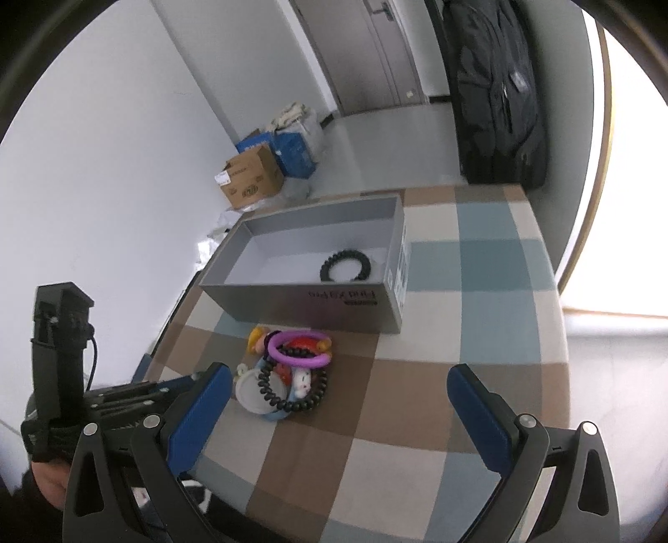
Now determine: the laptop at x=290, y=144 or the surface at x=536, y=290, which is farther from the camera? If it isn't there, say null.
null
Where in the image can you see a grey box? If it isn't there, say null.
x=309, y=295
